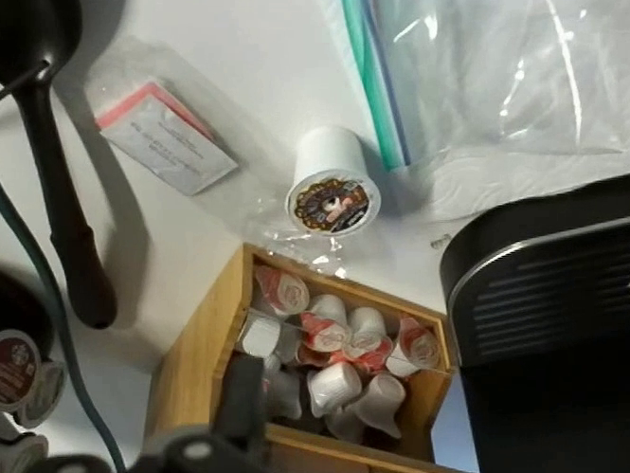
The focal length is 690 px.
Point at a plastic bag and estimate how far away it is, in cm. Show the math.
Position in the image: (477, 39)
Edges: (357, 68), (605, 49)
Size in the image = √((605 − 357)² + (68 − 49)²) = 249 px
Actual size ≈ 12.6 cm
Distance = focal length × actual size / size in the image = 690 × 12.6 / 249 = 34.9 cm
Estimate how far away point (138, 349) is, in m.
0.534
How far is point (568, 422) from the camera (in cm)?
47.1
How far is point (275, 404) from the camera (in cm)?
48.1
